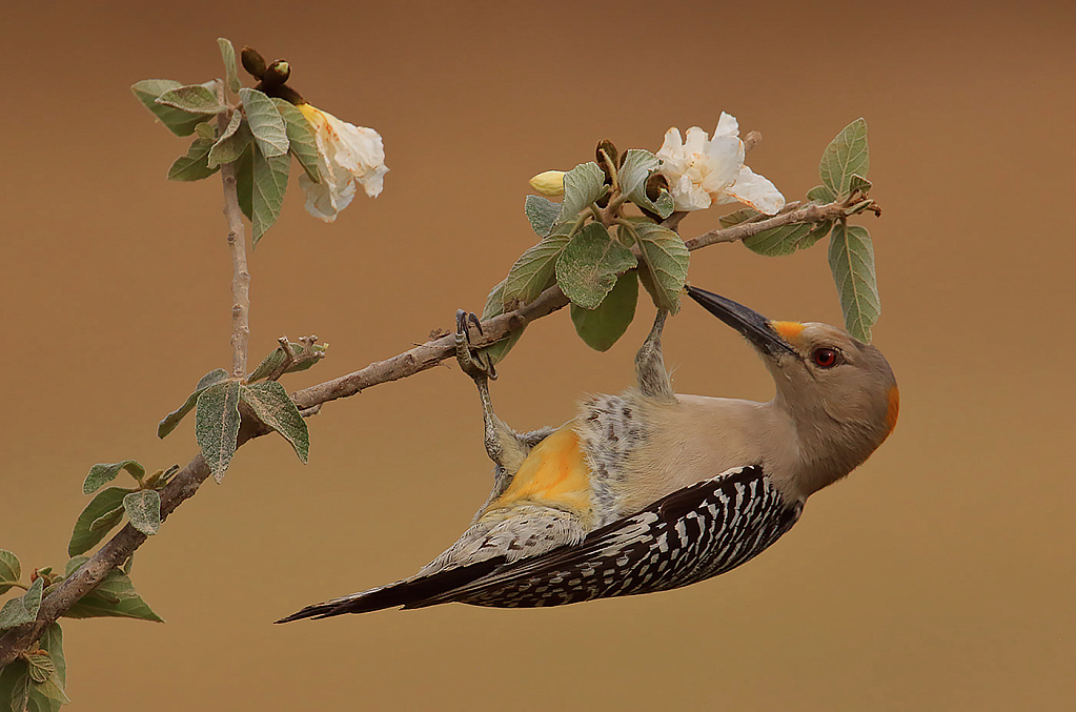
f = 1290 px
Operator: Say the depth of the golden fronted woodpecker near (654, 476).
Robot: 15.2 inches
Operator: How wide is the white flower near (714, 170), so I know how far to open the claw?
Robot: 1.3 inches
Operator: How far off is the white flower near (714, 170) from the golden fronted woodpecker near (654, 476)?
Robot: 4.2 inches
